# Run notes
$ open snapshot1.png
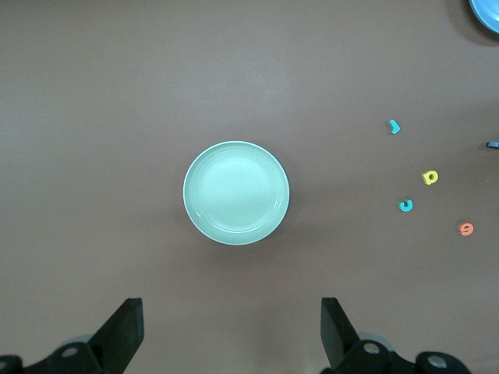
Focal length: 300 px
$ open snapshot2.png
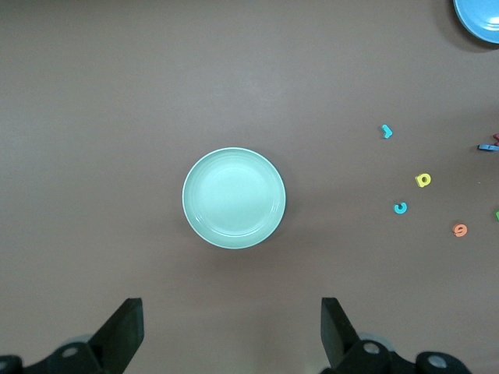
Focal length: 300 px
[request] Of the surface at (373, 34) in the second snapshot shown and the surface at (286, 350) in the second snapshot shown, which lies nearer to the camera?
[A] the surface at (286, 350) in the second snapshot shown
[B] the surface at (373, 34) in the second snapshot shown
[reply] [B] the surface at (373, 34) in the second snapshot shown
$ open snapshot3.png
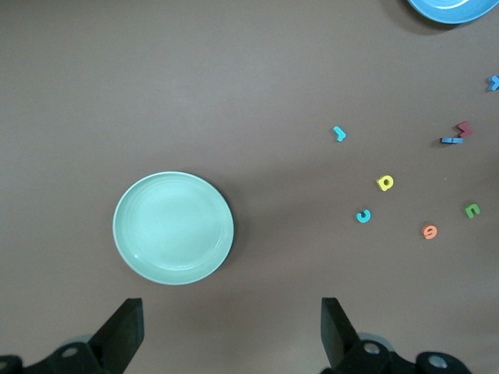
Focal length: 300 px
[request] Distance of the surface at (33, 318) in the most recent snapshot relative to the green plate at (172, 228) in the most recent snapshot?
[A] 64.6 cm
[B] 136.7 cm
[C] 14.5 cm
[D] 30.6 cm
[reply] [D] 30.6 cm
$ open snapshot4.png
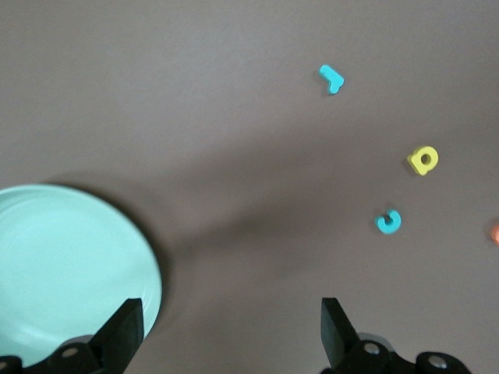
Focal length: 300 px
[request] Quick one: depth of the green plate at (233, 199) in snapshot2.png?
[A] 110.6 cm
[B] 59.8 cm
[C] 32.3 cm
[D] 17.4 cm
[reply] [B] 59.8 cm
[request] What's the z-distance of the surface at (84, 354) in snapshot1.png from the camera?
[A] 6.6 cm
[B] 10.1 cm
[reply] [B] 10.1 cm
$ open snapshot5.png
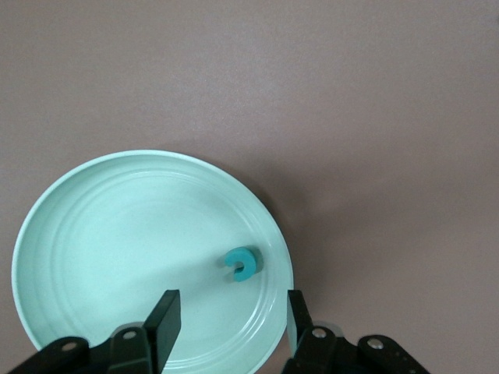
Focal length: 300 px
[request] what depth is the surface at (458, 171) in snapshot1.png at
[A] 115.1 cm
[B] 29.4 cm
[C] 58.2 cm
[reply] [C] 58.2 cm
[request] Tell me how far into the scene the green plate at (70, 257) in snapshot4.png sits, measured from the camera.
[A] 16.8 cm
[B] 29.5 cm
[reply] [B] 29.5 cm
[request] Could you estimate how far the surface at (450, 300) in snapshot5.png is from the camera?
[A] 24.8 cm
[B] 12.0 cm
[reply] [A] 24.8 cm
